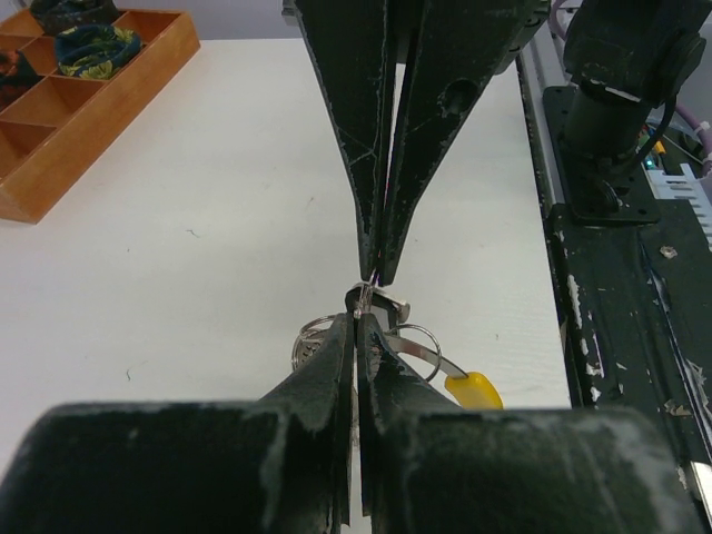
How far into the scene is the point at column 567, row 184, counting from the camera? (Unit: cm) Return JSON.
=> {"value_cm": 38}
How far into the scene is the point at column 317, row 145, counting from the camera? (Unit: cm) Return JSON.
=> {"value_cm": 45}
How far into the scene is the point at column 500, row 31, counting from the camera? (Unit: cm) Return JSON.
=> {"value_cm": 8}
